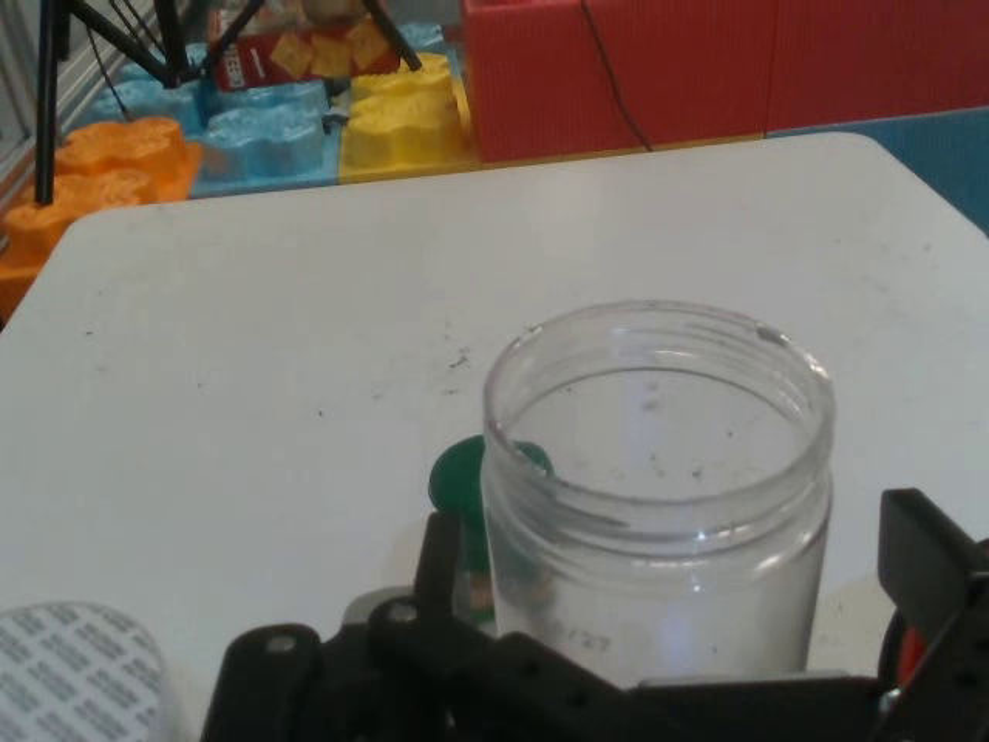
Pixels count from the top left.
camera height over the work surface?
It's 10.8 inches up.
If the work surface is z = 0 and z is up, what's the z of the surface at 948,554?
Its height is 6.3 inches.
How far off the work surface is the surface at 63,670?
Its height is 4.5 inches.
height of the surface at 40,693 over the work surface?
Its height is 4.6 inches.
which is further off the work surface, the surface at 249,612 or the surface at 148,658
It's the surface at 148,658.
